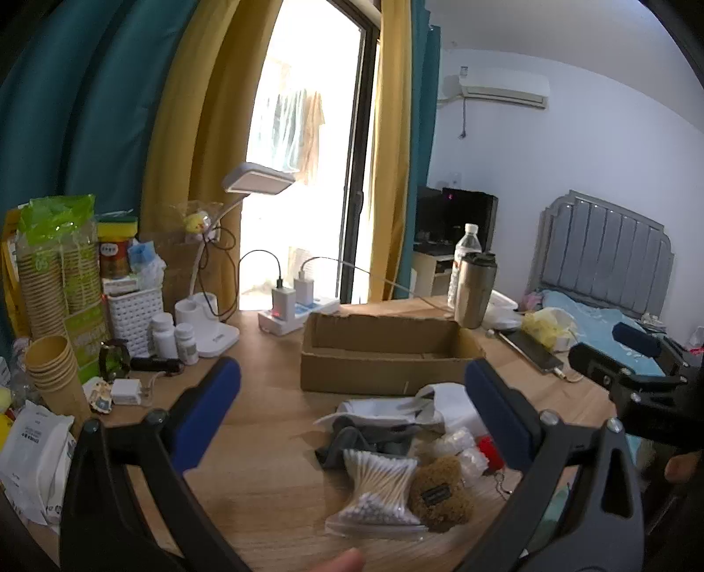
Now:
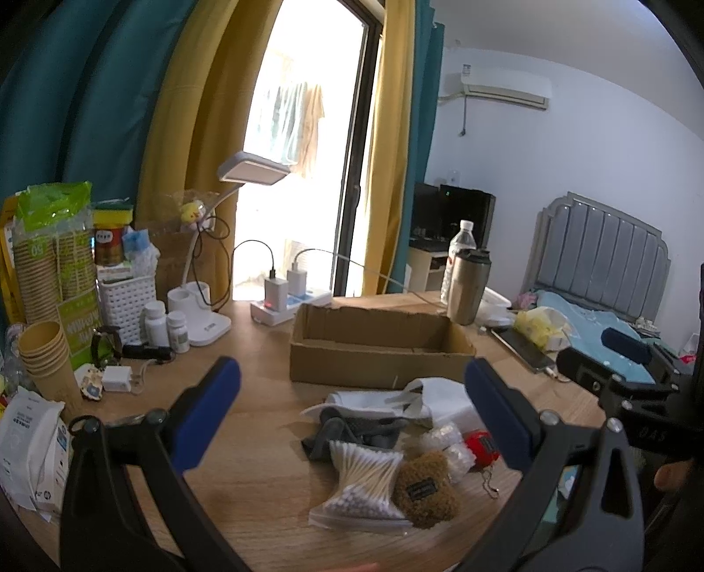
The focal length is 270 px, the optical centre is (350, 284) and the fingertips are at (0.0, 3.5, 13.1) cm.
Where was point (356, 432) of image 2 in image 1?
[369, 440]
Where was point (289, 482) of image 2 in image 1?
[303, 491]
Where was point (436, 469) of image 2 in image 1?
[450, 473]
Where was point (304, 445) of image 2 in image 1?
[317, 454]
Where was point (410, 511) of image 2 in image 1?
[426, 517]
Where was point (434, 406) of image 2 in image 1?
[445, 411]
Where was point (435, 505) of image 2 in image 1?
[450, 509]
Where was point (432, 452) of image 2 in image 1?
[446, 457]
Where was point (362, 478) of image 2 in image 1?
[377, 485]
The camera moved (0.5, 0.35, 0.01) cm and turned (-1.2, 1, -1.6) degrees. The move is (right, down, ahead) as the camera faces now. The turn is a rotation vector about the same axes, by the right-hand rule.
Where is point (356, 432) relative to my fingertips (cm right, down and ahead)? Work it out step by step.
In image 1: (369, 440)
Lens distortion: too large to triangulate
Estimated depth ≈ 24.9 cm
Right of the camera ≈ 0.7 cm
Down from the camera ≈ 15.3 cm
Offset = (right, down, depth) − fingertips = (0.7, 15.3, 24.9) − (0.0, 3.5, 13.1) = (0.7, 11.8, 11.8) cm
Between the fingers? no
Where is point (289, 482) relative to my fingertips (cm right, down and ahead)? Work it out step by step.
In image 1: (303, 491)
Lens distortion: too large to triangulate
Estimated depth ≈ 20.5 cm
Right of the camera ≈ -5.9 cm
Down from the camera ≈ 19.2 cm
Offset = (right, down, depth) − fingertips = (-5.9, 19.2, 20.5) − (0.0, 3.5, 13.1) = (-5.9, 15.7, 7.4) cm
Between the fingers? no
